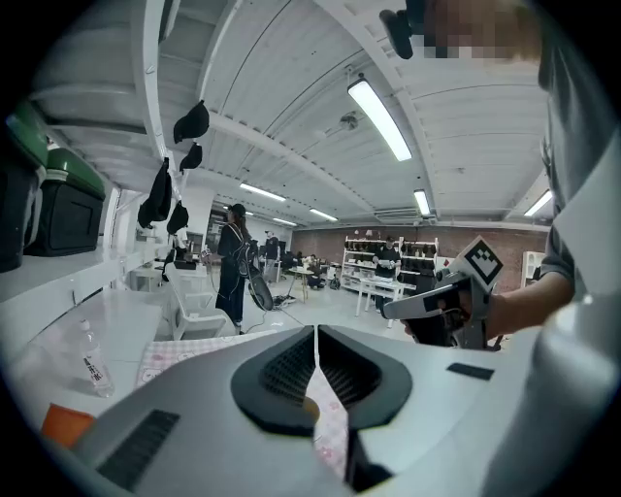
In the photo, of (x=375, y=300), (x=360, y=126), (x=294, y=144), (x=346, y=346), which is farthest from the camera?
(x=375, y=300)

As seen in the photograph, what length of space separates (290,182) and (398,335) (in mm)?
4018

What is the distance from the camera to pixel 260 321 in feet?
6.80

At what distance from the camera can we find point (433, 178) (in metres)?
1.98

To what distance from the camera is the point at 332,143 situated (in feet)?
6.67

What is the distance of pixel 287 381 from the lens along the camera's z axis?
6.9 centimetres

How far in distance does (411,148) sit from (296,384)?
273.5 centimetres

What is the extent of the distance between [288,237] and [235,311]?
3984mm

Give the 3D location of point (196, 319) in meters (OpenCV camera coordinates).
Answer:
(-0.803, 0.469, 0.809)

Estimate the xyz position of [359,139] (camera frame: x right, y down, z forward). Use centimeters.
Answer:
(71.2, -170.7, 183.3)

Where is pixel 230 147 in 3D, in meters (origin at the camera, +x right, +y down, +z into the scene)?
(-1.571, -2.029, 2.248)

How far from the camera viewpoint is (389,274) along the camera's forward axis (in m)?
2.84

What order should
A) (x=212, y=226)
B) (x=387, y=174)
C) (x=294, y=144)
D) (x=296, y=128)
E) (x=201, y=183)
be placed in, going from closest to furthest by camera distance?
(x=296, y=128) → (x=294, y=144) → (x=387, y=174) → (x=201, y=183) → (x=212, y=226)

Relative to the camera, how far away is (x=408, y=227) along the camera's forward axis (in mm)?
4018

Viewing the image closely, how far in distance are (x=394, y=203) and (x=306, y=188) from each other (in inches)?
97.81

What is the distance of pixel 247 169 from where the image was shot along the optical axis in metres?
3.06

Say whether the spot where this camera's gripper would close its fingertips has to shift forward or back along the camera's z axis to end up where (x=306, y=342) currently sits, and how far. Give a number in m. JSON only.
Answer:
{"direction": "back", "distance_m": 0.019}

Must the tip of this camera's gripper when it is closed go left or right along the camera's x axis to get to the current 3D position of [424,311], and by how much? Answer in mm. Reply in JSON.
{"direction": "right", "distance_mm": 143}

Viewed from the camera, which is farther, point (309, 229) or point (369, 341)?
point (309, 229)

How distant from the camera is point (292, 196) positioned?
14.484 ft

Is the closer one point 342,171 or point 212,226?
point 342,171

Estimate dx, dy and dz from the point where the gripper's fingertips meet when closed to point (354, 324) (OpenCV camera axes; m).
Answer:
(0.731, 1.210, 2.245)

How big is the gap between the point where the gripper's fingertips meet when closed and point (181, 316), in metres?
1.18

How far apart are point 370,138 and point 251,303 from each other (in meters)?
3.52

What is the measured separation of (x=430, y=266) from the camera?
318.8 cm

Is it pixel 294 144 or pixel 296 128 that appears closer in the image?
pixel 296 128

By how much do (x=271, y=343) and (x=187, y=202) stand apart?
5.43 m
